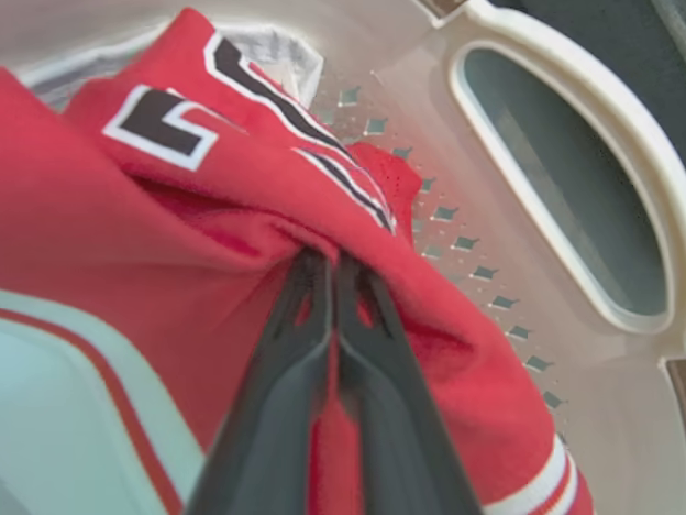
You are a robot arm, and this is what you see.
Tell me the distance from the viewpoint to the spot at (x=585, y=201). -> approximately 39.7 centimeters
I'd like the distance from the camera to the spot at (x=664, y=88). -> approximately 27.7 centimeters
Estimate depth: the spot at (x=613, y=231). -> approximately 40.7 centimeters
